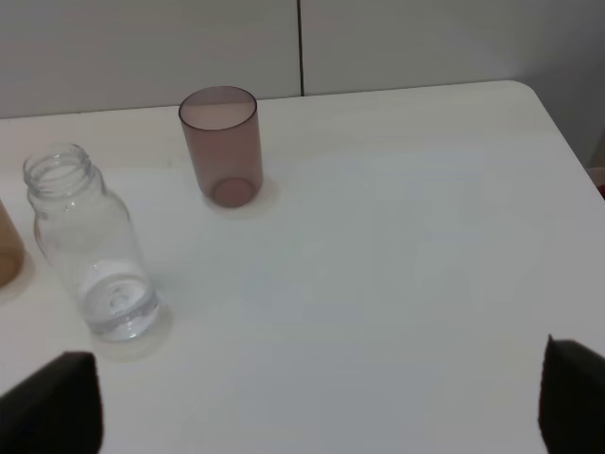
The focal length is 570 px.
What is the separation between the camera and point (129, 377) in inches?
16.90

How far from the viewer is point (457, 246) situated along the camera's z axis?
1.633ft

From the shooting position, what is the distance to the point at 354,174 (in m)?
0.577

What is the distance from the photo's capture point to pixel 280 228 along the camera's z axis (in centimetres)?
52.9

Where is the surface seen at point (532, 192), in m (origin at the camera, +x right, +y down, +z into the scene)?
(0.218, -0.036, 0.540)

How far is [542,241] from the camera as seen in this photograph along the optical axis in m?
0.495

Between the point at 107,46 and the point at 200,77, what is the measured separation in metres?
0.105

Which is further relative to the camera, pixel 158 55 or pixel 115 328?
pixel 158 55

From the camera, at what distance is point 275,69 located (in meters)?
0.667

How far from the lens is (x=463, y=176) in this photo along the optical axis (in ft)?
1.849

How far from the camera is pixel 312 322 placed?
1.483 feet

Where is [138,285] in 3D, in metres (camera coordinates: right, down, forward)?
(-0.122, 0.041, 0.430)

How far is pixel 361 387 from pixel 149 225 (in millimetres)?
259

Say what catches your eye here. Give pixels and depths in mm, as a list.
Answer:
- pink-mauve cup (222, 145): 497 mm
- bottle (90, 244): 385 mm

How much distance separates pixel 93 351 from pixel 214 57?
360mm

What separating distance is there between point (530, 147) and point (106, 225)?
1.404 feet

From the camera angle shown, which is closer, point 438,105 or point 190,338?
point 190,338

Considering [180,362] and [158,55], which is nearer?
[180,362]
